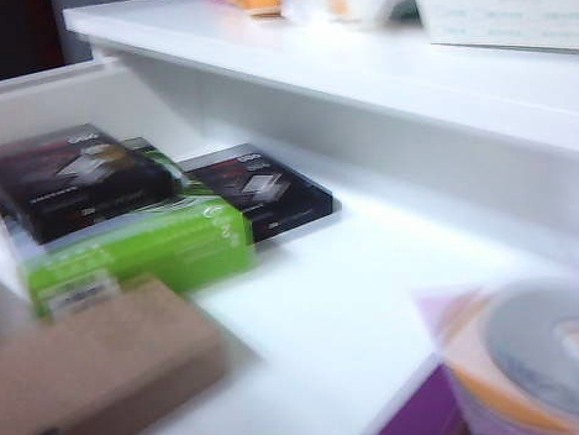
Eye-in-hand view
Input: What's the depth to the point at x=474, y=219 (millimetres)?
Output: 427
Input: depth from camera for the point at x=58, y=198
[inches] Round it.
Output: 15
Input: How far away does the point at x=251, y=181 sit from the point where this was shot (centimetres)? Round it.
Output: 49
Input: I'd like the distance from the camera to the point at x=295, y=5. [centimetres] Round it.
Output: 43
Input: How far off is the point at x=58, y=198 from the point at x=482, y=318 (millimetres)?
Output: 282
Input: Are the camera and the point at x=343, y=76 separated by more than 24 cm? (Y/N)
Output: Y
